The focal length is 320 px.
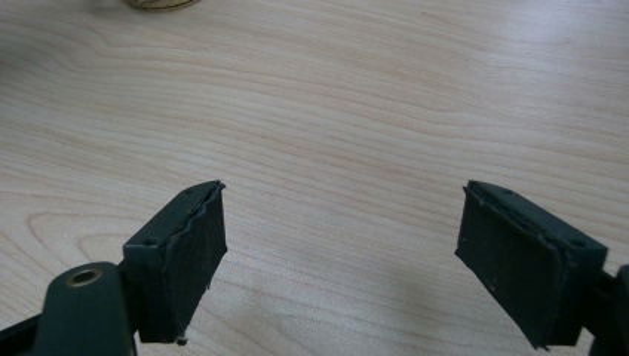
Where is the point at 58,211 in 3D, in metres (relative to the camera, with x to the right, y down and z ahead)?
(-0.112, 0.015, 0.140)

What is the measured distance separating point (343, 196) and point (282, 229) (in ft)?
0.100

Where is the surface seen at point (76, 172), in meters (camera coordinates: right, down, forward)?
(-0.113, -0.002, 0.152)

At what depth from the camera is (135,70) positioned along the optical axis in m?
0.195

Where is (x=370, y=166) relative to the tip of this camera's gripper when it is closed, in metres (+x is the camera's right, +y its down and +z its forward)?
(0.018, -0.012, 0.040)

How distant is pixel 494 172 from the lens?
0.150 metres

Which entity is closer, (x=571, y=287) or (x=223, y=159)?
(x=571, y=287)

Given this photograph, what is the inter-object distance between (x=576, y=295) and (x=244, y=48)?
0.204m

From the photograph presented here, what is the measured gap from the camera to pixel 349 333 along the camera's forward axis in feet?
0.366

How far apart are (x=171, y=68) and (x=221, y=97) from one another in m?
0.044

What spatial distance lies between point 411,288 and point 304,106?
0.107 metres

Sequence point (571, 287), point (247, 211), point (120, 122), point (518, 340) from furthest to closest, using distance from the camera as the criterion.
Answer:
point (120, 122) → point (247, 211) → point (518, 340) → point (571, 287)

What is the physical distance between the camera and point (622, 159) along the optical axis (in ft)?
0.504

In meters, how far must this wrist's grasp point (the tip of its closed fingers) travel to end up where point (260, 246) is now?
0.041

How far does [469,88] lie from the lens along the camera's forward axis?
0.602ft

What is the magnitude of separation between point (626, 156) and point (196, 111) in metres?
0.217

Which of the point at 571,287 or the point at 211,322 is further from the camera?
the point at 211,322

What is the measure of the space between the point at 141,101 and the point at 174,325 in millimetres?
152

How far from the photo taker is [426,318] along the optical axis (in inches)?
4.49

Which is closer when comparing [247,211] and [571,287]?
[571,287]

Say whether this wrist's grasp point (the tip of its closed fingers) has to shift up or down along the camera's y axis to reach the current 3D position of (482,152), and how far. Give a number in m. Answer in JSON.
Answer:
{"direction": "up", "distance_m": 0.019}

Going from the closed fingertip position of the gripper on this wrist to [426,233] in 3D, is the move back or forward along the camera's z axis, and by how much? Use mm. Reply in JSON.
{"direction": "forward", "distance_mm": 20}

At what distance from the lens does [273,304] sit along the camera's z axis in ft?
0.385

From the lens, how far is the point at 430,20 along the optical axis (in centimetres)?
22.4

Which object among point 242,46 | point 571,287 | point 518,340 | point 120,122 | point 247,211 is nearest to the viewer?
point 571,287

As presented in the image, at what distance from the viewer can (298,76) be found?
0.625ft

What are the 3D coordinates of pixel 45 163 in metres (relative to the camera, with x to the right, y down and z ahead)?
(-0.130, -0.007, 0.155)
